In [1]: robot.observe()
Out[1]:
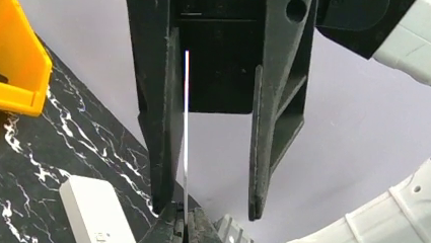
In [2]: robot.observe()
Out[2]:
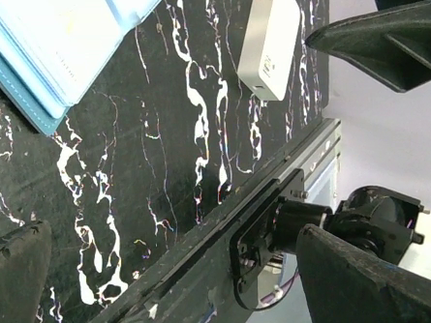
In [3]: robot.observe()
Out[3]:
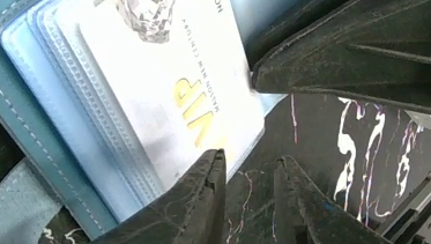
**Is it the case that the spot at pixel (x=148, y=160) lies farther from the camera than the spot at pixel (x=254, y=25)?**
no

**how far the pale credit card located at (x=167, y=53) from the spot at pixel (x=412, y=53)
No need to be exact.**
9cm

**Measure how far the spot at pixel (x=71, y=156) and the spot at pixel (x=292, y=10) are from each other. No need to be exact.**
10cm

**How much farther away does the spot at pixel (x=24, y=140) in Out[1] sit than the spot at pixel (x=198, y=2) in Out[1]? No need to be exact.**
32cm

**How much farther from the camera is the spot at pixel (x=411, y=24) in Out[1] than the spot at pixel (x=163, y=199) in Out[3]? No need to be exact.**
19cm

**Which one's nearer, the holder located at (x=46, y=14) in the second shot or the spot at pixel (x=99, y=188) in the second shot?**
the holder located at (x=46, y=14) in the second shot

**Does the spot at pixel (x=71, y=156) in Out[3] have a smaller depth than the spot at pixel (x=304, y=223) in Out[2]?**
yes

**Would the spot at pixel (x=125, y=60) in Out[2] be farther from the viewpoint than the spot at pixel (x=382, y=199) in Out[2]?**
no

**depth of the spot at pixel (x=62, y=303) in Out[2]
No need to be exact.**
23cm

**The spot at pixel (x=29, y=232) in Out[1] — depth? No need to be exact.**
43cm

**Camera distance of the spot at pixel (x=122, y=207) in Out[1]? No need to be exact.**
58cm

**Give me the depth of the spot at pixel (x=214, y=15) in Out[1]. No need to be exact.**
21cm

